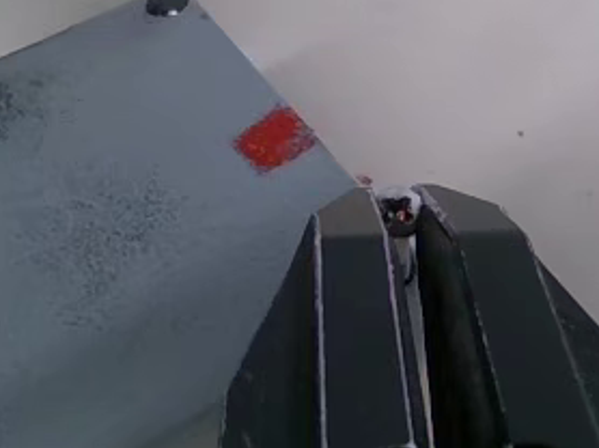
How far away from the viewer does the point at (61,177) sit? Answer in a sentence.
The camera is 0.123 m from the point at (61,177).

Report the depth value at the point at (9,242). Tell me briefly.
Depth: 0.116 m.

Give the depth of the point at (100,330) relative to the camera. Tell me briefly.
About 0.106 m from the camera.

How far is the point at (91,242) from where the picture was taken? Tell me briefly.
0.115 m, roughly.

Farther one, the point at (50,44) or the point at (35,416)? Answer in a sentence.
I think the point at (50,44).

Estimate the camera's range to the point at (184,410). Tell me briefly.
Estimated at 0.099 m.

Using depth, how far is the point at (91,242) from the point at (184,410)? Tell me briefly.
About 0.029 m apart.

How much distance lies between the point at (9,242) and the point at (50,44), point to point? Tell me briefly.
Close to 0.040 m.

